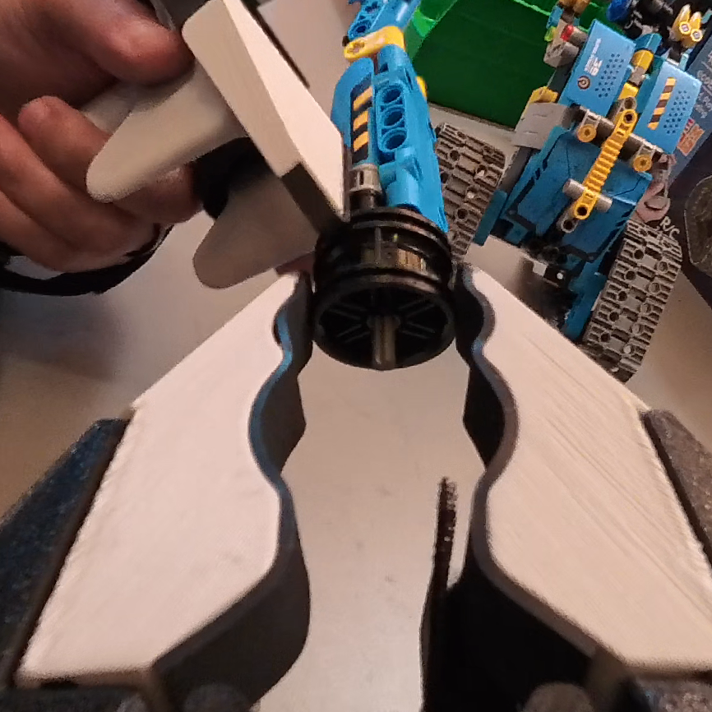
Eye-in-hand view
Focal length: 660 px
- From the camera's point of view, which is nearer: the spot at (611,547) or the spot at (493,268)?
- The spot at (611,547).
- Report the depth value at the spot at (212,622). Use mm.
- Roughly 68 millimeters.
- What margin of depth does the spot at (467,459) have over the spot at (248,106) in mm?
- Roughly 166 millimeters.
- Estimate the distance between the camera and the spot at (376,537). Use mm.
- Roughly 263 millimeters.
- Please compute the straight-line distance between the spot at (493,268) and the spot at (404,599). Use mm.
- Roughly 245 millimeters.
